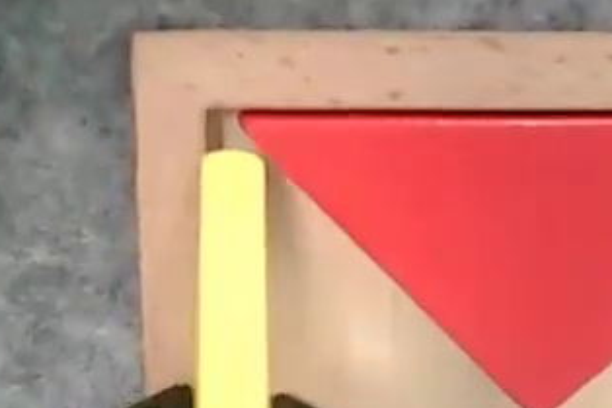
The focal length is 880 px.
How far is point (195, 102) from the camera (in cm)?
12.3
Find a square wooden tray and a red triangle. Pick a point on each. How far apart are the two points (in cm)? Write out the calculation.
Square wooden tray: at (170, 204), depth ≈ 12.6 cm
Red triangle: at (546, 231), depth ≈ 13.3 cm
Gap in the image plane ≈ 5.6 cm
Depth gap = 13.3 − 12.6 = 0.7 cm
Total distance = √(gap in the image plane² + depth gap²) = √(5.6² + 0.7²) = 5.6 cm
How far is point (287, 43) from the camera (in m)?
0.121
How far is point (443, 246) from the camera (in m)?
0.133
